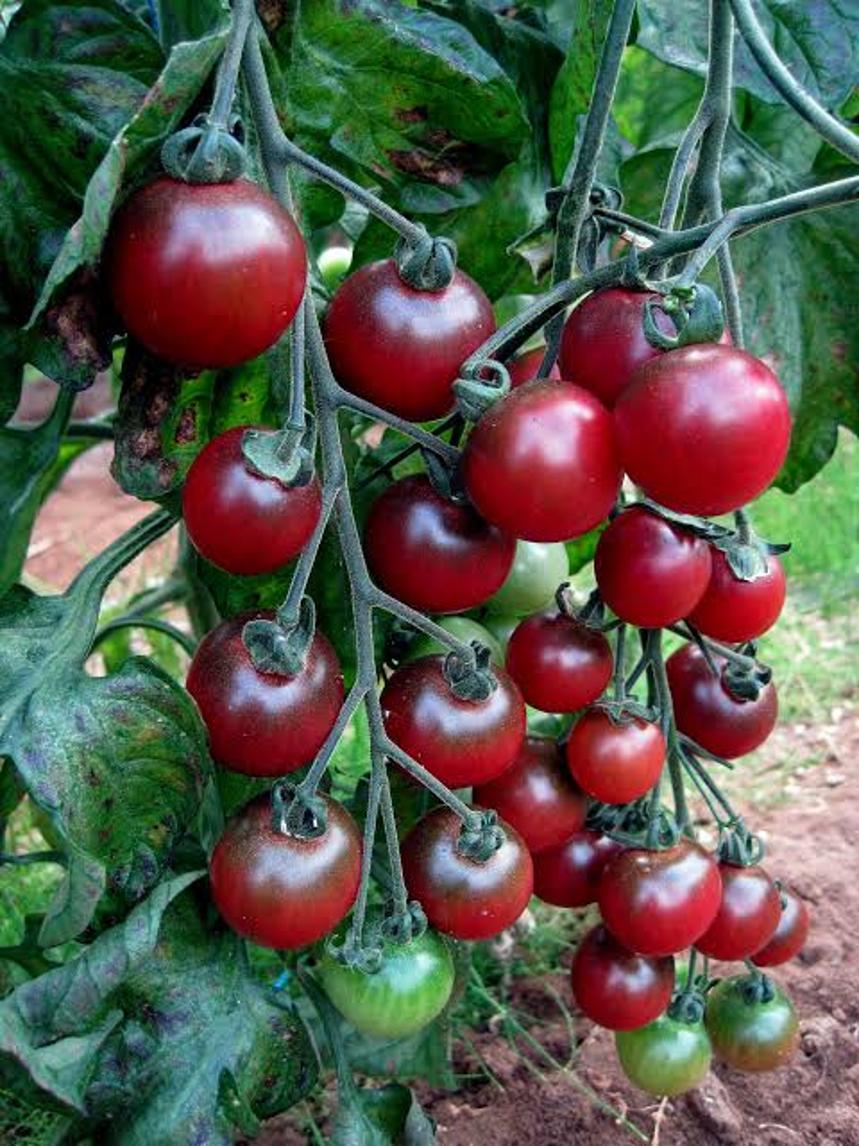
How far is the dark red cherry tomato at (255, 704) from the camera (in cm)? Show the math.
Edges: (264, 611), (264, 778)
Actual span: about 3.3 cm
Apparent span = 778 - 611 = 167 px
Focal length: about 1180 px
Distance from the camera = focal length * actual span / apparent span = 1180 * 3.3 / 167 = 23.3 cm
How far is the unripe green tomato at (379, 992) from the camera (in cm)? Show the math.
Edges: (320, 983), (454, 983)
Actual span: about 2.9 cm
Apparent span = 454 - 320 = 134 px
Distance from the camera = focal length * actual span / apparent span = 1180 * 2.9 / 134 = 25.5 cm
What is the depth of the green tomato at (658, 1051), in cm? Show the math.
Edges: (617, 1055), (712, 1055)
Actual span: about 2.6 cm
Apparent span = 712 - 617 = 95 px
Distance from the camera = focal length * actual span / apparent span = 1180 * 2.6 / 95 = 32.3 cm
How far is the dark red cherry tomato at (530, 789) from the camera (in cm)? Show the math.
Edges: (514, 762), (580, 830)
Actual span: about 2.3 cm
Apparent span = sqrt((580 - 514)^2 + (830 - 762)^2) = 95 px
Distance from the camera = focal length * actual span / apparent span = 1180 * 2.3 / 95 = 28.6 cm
